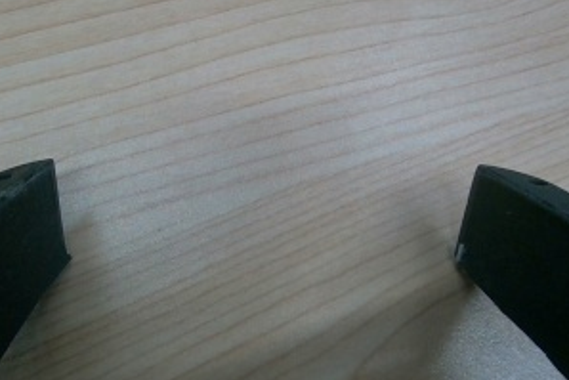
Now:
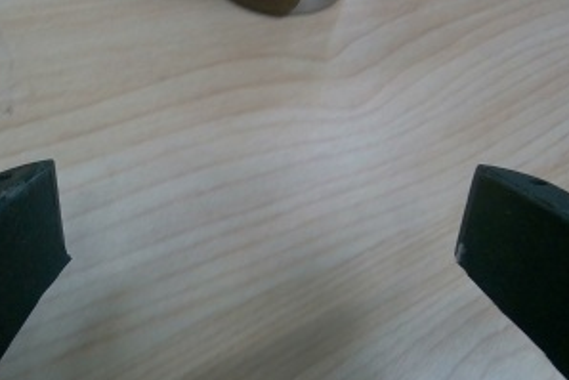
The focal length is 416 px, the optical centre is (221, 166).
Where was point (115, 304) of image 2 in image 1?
[200, 164]
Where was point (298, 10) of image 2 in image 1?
out of view
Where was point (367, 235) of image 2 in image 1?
[480, 117]
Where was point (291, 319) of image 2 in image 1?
[391, 194]
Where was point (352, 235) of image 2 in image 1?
[462, 116]
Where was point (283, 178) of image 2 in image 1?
[384, 53]
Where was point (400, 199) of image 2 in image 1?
[520, 82]
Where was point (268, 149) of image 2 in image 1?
[366, 24]
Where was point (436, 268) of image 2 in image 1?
[563, 156]
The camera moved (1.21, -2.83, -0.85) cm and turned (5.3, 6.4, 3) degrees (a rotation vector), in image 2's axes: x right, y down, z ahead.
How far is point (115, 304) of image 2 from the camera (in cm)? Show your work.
In image 1: (200, 164)
Lens distortion: small
With the camera's turn undone = (200, 164) rotated by (-5.3, -6.4, -3) degrees = (154, 205)
Parallax in y = 205 − 304 = -99 px
Pixels from centre = 205 − 166 = 39 px
Depth = (focal length × move down − pixels from centre × move ahead) ÷ parallax = (416 × (-2.83) − 39 × (-0.85)) ÷ (-99) = (-1177.28 − (-33.15)) ÷ (-99) = -1144.13 ÷ (-99) = 11.6 cm
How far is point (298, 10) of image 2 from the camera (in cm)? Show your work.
In image 1: out of view, so can't triangulate
Depth by eye ≈ 17.8 cm
